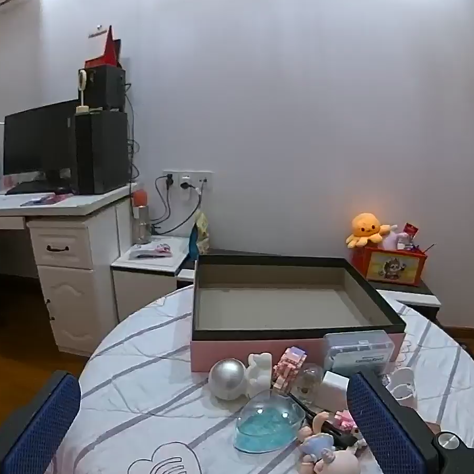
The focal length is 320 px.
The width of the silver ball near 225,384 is 39 millimeters.
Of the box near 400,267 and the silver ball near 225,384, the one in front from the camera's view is the silver ball.
